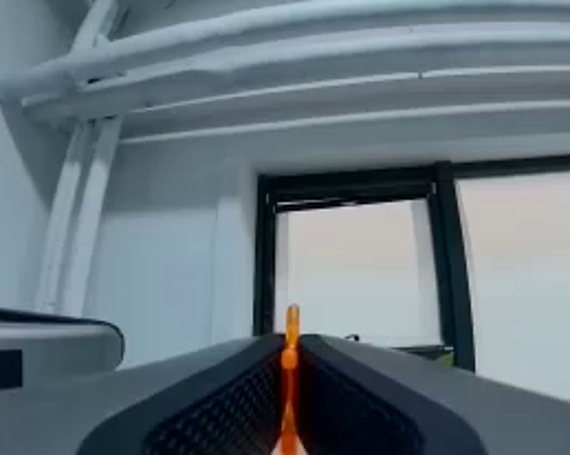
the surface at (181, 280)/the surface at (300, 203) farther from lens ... The surface at (300, 203).
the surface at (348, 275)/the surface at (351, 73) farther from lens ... The surface at (348, 275).
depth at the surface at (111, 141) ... 4.6 ft.
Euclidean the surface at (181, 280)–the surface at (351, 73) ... 3.4 ft.
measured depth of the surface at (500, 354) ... 4.1 ft.
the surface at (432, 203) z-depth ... 4.8 ft.
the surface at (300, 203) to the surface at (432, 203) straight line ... 2.1 ft.
